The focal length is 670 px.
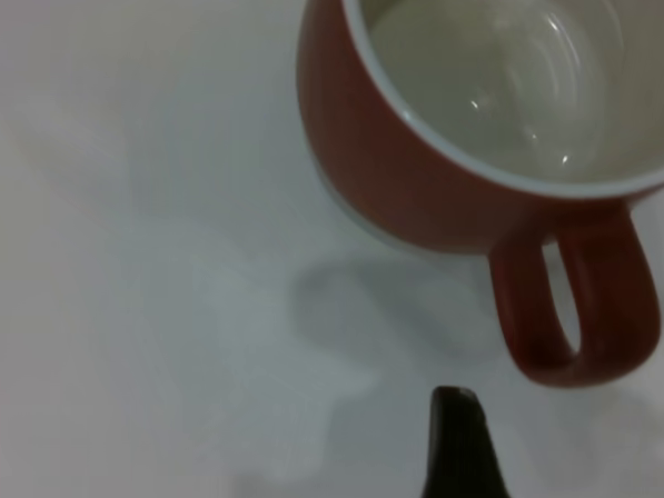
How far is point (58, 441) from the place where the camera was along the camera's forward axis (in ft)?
0.654

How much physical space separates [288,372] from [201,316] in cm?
3.1

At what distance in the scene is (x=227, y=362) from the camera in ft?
0.668

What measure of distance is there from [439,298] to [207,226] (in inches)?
2.94

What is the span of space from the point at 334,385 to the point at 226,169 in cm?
7.4

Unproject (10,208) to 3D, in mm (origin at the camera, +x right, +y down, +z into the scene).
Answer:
(-95, -12, 201)

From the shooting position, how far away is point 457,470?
0.312 ft

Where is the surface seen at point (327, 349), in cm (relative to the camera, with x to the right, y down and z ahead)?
(-0.1, 3.1, 20.6)

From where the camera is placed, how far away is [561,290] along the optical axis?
0.213m

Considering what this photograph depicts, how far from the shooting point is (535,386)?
210mm

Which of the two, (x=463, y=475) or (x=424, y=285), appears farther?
(x=424, y=285)

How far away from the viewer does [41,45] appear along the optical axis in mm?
204

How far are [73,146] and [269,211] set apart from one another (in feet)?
0.201

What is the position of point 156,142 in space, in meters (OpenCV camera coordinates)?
(-0.053, -0.032, 0.205)

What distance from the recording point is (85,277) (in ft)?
0.663

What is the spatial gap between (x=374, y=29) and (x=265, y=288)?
0.087 m

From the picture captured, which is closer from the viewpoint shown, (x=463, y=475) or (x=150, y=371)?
(x=463, y=475)

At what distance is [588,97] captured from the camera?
0.214m

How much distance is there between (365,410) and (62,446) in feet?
0.294

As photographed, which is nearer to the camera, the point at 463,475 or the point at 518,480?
the point at 463,475

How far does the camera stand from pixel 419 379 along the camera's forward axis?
207 mm
